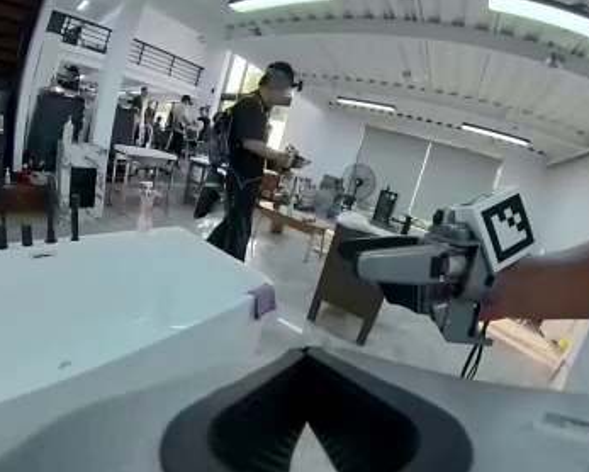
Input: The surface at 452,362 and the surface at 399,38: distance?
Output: roughly 3.19 m
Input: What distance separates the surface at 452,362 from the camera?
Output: roughly 1.74 m
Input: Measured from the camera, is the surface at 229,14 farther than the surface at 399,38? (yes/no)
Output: yes
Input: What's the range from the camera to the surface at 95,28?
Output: roughly 5.19 m
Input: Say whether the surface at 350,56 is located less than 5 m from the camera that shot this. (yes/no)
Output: yes
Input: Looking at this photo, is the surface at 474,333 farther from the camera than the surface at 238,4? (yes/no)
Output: no
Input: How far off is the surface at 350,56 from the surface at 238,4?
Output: roughly 2.01 m
